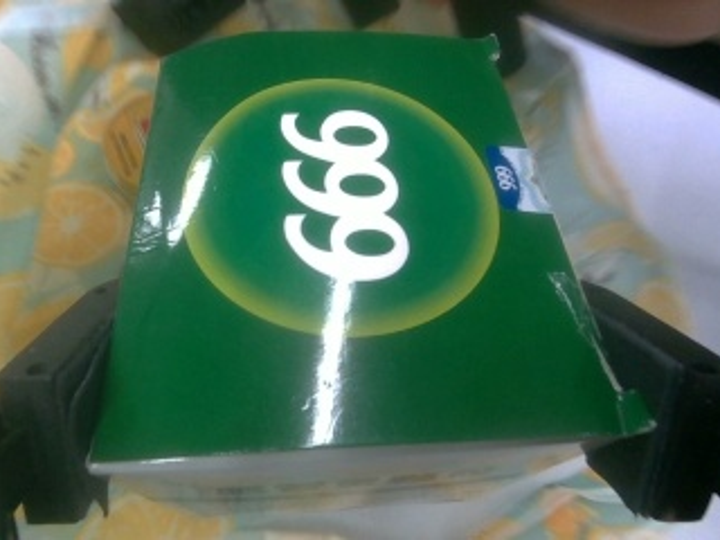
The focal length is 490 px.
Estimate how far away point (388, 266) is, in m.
0.072
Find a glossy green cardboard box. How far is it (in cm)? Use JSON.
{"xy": [358, 356], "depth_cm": 6.5}
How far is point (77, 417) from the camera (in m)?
0.064
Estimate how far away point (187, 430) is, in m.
0.061
